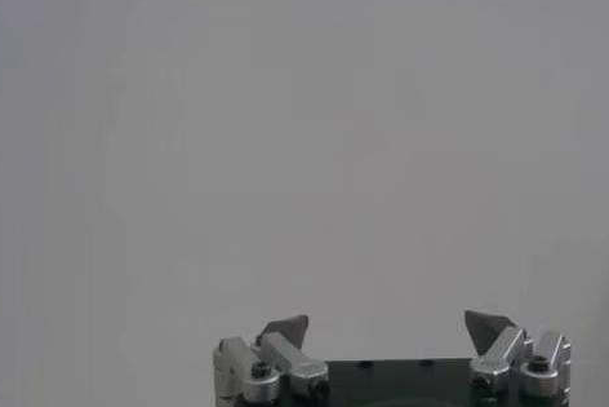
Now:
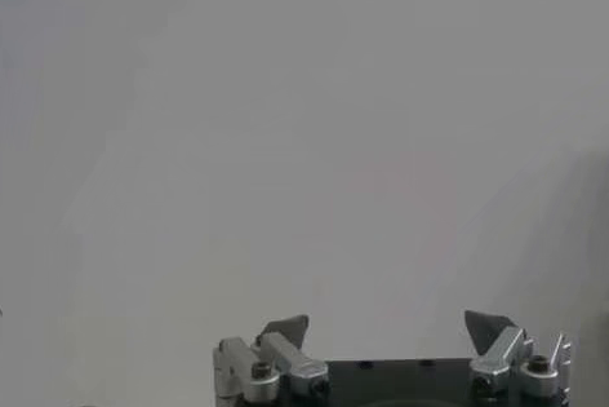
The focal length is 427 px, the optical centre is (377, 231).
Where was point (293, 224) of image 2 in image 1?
[343, 338]
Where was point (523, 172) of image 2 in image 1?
[573, 265]
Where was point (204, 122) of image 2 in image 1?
[254, 245]
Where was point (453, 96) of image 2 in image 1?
[492, 196]
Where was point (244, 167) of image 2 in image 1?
[293, 285]
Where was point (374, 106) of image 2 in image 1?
[415, 214]
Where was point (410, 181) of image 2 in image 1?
[457, 285]
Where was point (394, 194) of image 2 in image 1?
[441, 300]
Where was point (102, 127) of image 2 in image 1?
[163, 258]
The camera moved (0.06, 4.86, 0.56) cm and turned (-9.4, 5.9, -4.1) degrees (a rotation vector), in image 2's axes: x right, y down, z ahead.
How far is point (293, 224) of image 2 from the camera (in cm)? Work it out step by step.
In image 1: (343, 338)
Lens distortion: small
With the camera's turn undone = (343, 338) rotated by (9.4, -5.9, 4.1) degrees = (295, 263)
Disparity in y = 263 - 224 = 39 px
Pixels from centre = 263 - 231 = 32 px
Depth = (focal length * move down - pixels from centre * move ahead) / disparity = (427 * 4.86 - 32 * 0.56) / 39 = (2075.22 - 17.92) / 39 = 2057.3 / 39 = 52.8 cm
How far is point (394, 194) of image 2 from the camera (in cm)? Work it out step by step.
In image 1: (441, 300)
Lens distortion: small
With the camera's turn undone = (441, 300) rotated by (9.4, -5.9, 4.1) degrees = (393, 232)
Disparity in y = 232 - 194 = 38 px
Pixels from centre = 232 - 231 = 1 px
Depth = (focal length * move down - pixels from centre * move ahead) / disparity = (427 * 4.86 - 1 * 0.56) / 38 = (2075.22 - 0.56) / 38 = 2074.66 / 38 = 54.6 cm
